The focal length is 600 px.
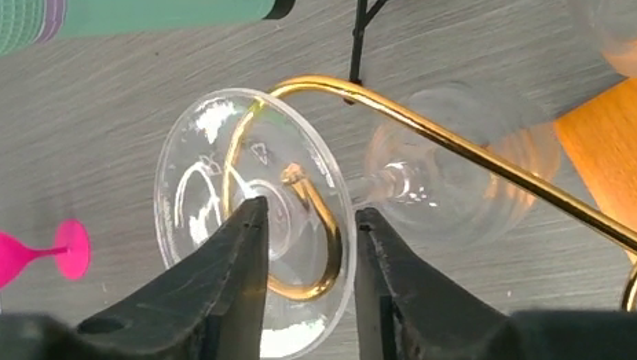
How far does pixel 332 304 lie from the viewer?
0.480 feet

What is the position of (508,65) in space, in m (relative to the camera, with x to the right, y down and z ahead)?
(0.142, -0.086, 0.439)

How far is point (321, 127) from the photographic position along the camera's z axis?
0.536m

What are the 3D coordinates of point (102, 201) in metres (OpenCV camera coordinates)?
(-0.259, 0.025, 0.716)

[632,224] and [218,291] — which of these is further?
[632,224]

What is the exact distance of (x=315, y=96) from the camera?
0.538m

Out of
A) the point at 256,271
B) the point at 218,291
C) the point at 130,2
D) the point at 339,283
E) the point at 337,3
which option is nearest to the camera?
the point at 218,291

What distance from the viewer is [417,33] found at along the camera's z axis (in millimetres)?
480

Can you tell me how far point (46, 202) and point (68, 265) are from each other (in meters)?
0.093

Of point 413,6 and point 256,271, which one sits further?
point 413,6

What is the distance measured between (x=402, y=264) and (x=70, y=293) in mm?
742

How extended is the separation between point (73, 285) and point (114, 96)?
245mm

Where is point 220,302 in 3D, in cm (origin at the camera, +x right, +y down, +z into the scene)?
(-1.4, 1.7, 8.5)

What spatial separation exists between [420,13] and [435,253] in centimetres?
19.5

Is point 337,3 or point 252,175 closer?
point 252,175

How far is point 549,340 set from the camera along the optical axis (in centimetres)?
3.5

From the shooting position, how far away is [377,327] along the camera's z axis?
9.1cm

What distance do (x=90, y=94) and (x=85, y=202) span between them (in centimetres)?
13.4

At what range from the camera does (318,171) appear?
0.145m

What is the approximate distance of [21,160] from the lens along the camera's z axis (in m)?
0.816

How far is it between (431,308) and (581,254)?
0.376m

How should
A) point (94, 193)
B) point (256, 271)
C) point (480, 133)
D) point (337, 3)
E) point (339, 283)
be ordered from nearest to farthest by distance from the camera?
1. point (256, 271)
2. point (339, 283)
3. point (480, 133)
4. point (337, 3)
5. point (94, 193)

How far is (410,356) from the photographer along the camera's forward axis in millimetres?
64
